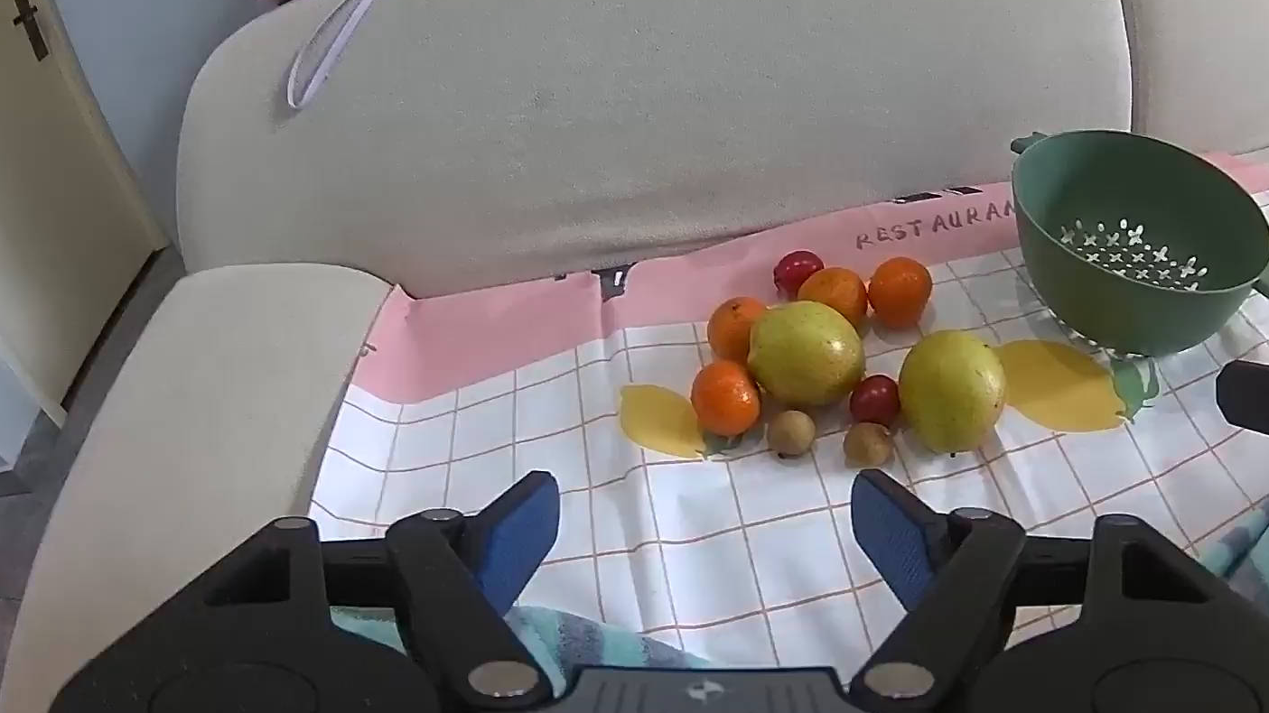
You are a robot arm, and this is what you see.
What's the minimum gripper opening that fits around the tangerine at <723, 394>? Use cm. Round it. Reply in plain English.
To fit around the tangerine at <723, 394>, the fingers should spread 4 cm.
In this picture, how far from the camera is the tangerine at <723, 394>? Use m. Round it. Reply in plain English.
From the lens, the tangerine at <723, 394> is about 0.38 m away.
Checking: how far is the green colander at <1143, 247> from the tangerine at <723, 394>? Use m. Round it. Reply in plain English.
A string stretched from the green colander at <1143, 247> to the tangerine at <723, 394> would measure 0.36 m.
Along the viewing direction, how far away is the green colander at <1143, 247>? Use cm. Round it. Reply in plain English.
The range from the camera to the green colander at <1143, 247> is 46 cm.
